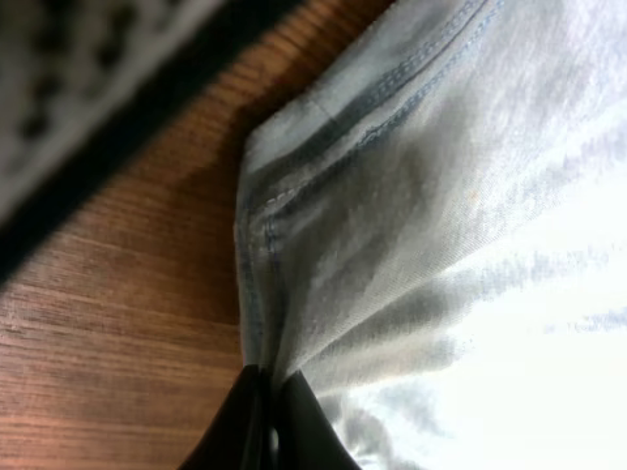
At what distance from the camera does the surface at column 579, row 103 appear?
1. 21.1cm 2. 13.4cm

2

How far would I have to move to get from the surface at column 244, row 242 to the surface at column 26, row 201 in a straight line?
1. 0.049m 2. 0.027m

1

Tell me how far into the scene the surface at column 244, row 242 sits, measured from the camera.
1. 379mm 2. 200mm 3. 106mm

3

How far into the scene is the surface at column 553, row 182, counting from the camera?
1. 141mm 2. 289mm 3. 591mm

1

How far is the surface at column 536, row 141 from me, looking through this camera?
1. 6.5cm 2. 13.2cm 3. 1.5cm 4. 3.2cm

2

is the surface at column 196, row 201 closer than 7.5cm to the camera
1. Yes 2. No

2

